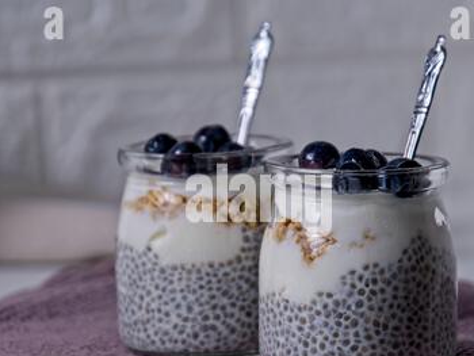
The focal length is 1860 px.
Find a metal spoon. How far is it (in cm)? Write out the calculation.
Pixel: (253, 80)
Opposite edges: (240, 144), (267, 22)
Apparent span = sqrt((267 - 240)**2 + (144 - 22)**2) = 125 px
Actual span ~ 5.1 cm
Distance = focal length * actual span / apparent span = 1860 * 5.1 / 125 = 75.9 cm
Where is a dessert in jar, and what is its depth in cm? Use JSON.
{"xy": [359, 263], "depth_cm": 64.5}
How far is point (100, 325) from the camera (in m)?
0.792
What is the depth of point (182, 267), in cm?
71.3
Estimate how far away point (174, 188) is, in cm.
71.6
